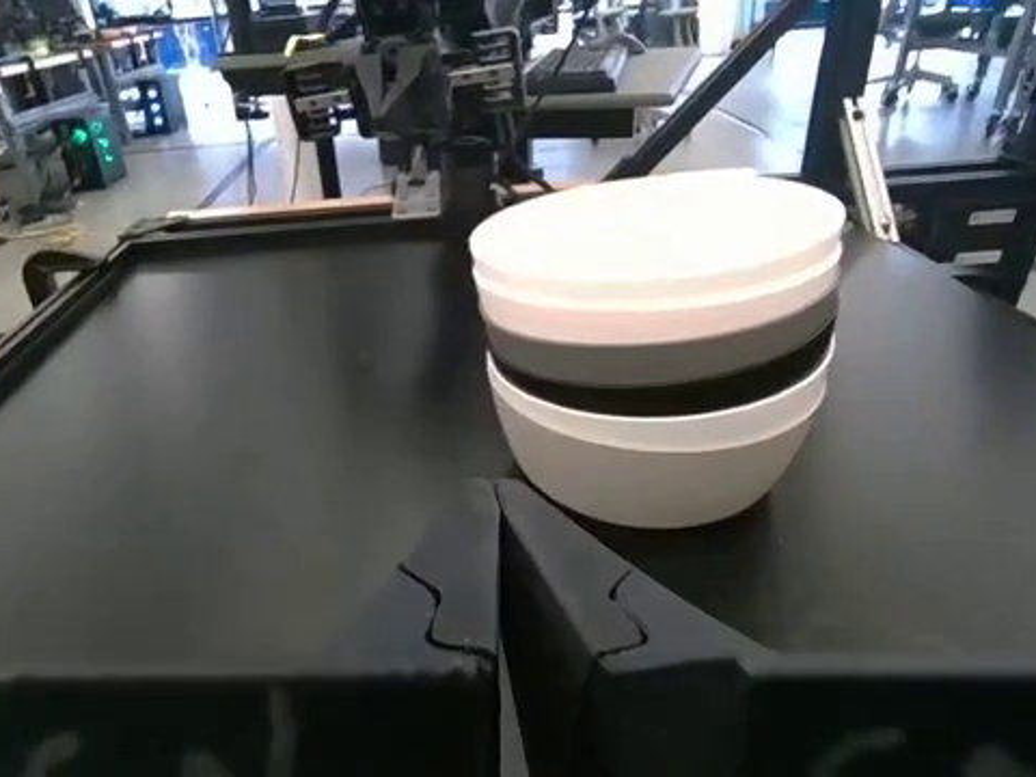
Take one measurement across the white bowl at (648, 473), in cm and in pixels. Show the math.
True span ≈ 13.2 cm
Edges: (511, 446), (806, 433)
Span in pixels = √((806 - 511)² + (446 - 433)²) = 295 px
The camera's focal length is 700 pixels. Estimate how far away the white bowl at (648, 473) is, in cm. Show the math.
Distance from the camera = focal length × true span / span in pixels = 700 × 13.2 / 295 = 31.3 cm
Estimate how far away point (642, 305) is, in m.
0.261
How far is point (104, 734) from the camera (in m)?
0.036
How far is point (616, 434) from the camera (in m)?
0.290
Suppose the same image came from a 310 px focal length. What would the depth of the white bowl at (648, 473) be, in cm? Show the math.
Distance from the camera = focal length × true span / span in pixels = 310 × 13.2 / 295 = 13.9 cm
